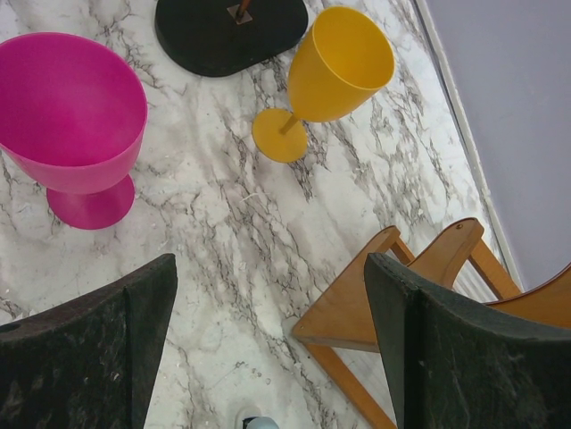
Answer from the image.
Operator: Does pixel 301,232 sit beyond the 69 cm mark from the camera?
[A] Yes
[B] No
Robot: [B] No
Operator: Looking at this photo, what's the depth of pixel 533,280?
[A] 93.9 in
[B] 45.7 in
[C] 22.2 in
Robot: [C] 22.2 in
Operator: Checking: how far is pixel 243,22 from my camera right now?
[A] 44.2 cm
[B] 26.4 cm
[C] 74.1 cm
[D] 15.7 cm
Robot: [A] 44.2 cm
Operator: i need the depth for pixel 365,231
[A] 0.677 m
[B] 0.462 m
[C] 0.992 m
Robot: [B] 0.462 m
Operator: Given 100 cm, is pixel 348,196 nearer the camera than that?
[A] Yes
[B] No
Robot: [A] Yes
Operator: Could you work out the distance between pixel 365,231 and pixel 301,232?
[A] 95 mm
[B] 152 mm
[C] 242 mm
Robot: [A] 95 mm
